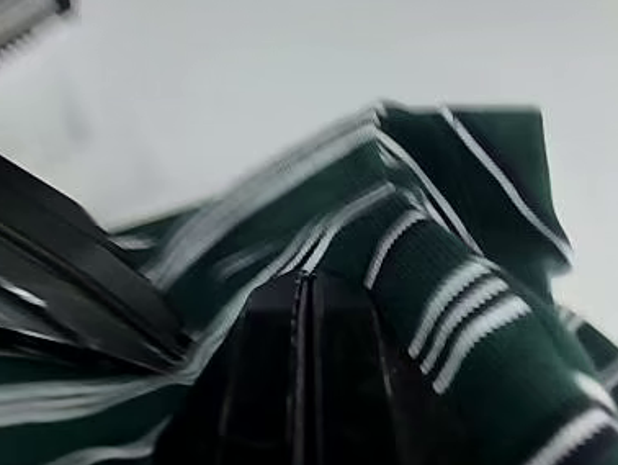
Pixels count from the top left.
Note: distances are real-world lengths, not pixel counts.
* **dist the spot at pixel (23, 311) to the spot at pixel (355, 262):** 0.07 meters
* **depth gap the spot at pixel (375, 241) vs the spot at pixel (463, 390):** 0.03 meters
* **depth reading for the spot at pixel (17, 31):** 0.13 meters
* **the spot at pixel (15, 200) distance from lens:** 0.11 meters
